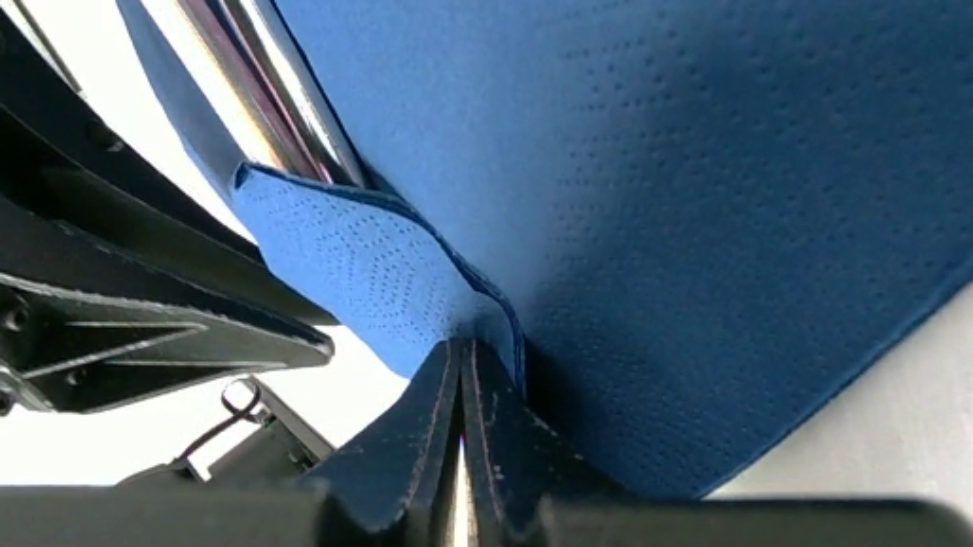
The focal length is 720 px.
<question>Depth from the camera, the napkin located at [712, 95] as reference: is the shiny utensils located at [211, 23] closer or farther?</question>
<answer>farther</answer>
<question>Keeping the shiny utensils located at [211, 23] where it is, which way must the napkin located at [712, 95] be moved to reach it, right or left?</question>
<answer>left</answer>
